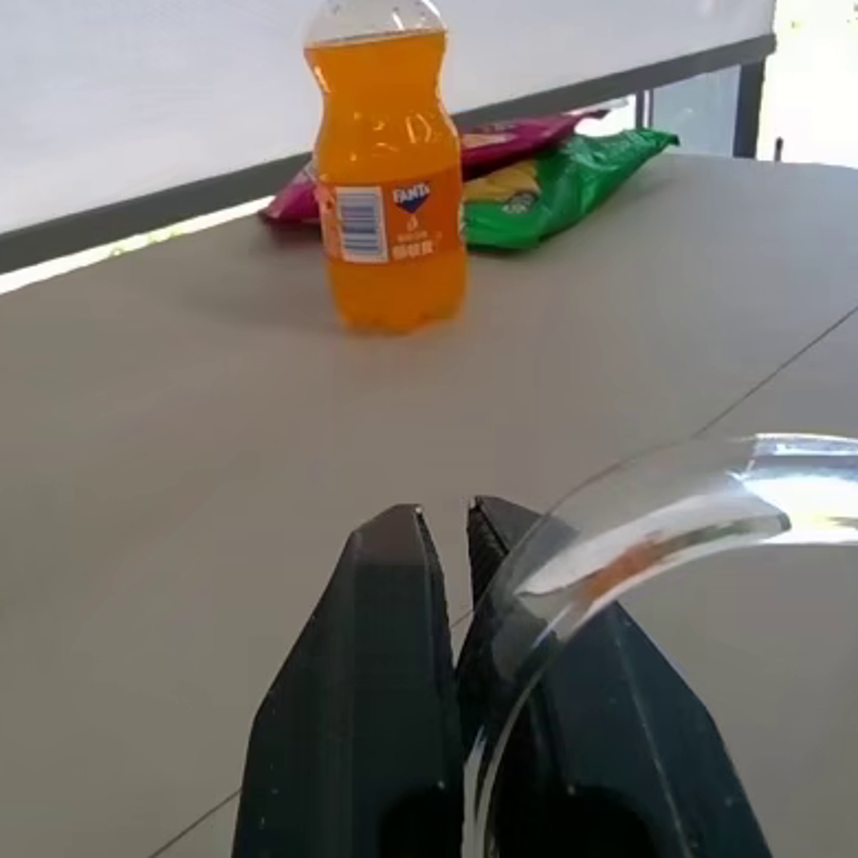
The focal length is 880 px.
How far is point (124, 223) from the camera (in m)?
0.724
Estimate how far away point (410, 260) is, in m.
0.382
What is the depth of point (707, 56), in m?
1.285
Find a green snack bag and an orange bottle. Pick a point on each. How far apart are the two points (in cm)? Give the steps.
Green snack bag: pixel (537, 196), depth: about 49.7 cm
Orange bottle: pixel (377, 42), depth: about 34.5 cm
Difference across the image: about 9.6 cm
Depth difference = 49.7 - 34.5 = 15.2 cm
Straight-line distance = sqrt(difference across the image^2 + depth difference^2) = sqrt(9.6^2 + 15.2^2) = 18.0 cm
